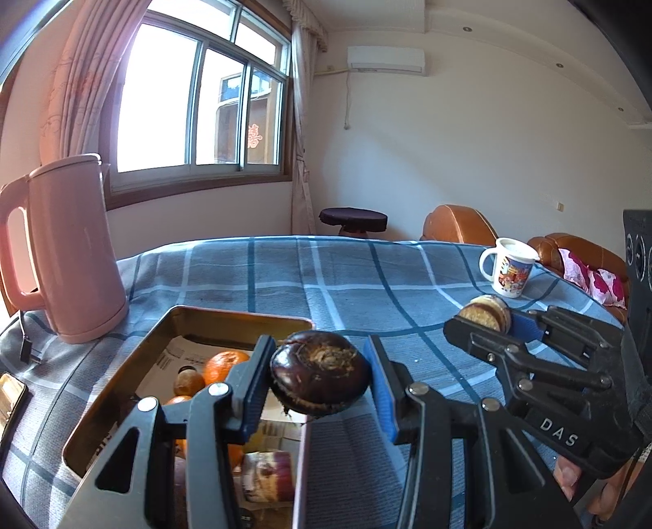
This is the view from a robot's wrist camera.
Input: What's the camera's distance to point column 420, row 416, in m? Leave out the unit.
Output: 0.065
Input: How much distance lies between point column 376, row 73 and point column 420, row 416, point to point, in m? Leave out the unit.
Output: 2.809
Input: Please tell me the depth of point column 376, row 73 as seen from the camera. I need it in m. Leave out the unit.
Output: 1.824
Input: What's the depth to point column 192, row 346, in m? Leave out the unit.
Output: 0.232
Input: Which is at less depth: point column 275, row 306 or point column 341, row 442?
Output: point column 341, row 442
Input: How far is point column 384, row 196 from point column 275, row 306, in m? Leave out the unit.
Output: 2.308
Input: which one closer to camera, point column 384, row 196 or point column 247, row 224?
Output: point column 247, row 224
